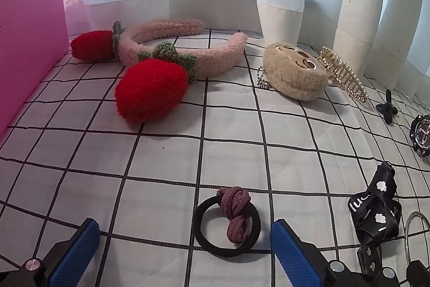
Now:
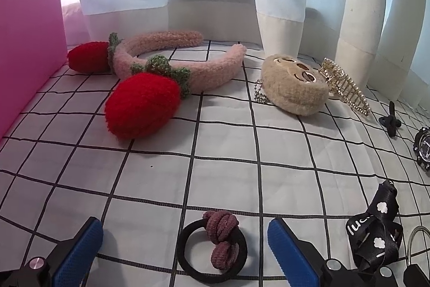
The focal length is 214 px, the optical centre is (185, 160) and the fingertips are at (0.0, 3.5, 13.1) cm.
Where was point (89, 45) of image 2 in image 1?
[93, 33]
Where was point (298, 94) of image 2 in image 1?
[300, 80]
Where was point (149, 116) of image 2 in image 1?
[161, 99]
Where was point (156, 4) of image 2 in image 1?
out of view
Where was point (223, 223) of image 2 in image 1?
[237, 198]
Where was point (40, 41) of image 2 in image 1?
[43, 30]
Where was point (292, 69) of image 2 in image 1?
[293, 57]
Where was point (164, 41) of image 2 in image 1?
[167, 30]
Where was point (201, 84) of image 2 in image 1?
[206, 70]
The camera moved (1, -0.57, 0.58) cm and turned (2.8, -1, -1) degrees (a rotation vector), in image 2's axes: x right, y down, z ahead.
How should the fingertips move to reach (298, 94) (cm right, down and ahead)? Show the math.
Match in image 1: (300, 80)
Lens distortion: too large to triangulate
Estimated depth ≈ 15.7 cm
Right of the camera ≈ 9.6 cm
Down from the camera ≈ -5.6 cm
Offset = (right, down, depth) - fingertips = (9.6, -5.6, 15.7) - (0.0, 3.5, 13.1) = (9.6, -9.1, 2.6) cm
Between the fingers? no
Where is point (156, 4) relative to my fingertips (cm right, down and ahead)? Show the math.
Match in image 1: out of view, so can't triangulate
Estimated depth ≈ 22.9 cm
Right of the camera ≈ -3.9 cm
Down from the camera ≈ -20.9 cm
Offset = (right, down, depth) - fingertips = (-3.9, -20.9, 22.9) - (0.0, 3.5, 13.1) = (-3.9, -24.4, 9.8) cm
Between the fingers? no
